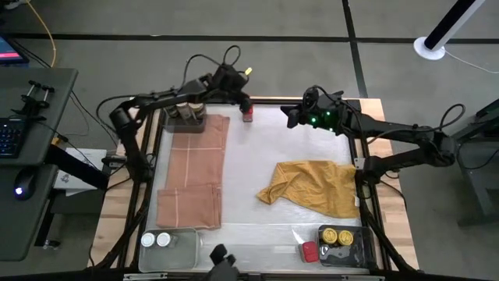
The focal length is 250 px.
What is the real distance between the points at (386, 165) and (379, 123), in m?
0.217
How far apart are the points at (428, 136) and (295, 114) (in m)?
0.355
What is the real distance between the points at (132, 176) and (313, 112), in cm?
70.6
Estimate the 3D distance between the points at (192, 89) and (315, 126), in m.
0.410
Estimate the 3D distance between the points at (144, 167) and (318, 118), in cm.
64.8
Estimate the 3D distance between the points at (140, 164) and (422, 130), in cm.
90.2
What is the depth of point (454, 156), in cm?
67.3
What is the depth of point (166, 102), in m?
0.741
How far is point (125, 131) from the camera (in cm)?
69.9
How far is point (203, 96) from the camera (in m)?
0.799
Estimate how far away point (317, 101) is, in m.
0.802
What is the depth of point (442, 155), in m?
0.675
